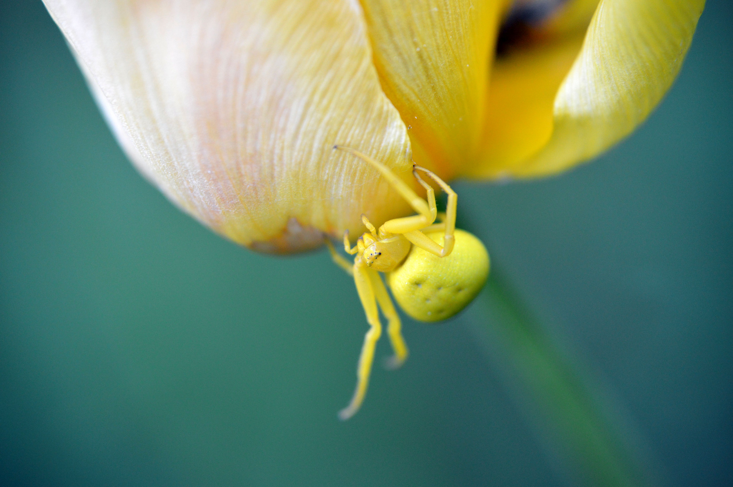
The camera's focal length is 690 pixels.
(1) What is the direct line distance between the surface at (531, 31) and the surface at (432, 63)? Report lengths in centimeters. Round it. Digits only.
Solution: 2
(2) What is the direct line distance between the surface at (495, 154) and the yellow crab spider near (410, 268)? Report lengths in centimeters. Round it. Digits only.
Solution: 1
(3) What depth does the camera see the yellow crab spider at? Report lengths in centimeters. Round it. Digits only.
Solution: 5
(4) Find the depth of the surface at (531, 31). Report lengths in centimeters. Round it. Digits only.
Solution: 6
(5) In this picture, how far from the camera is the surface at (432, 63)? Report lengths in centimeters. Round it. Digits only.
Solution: 4
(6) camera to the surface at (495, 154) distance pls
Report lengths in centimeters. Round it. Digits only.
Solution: 5
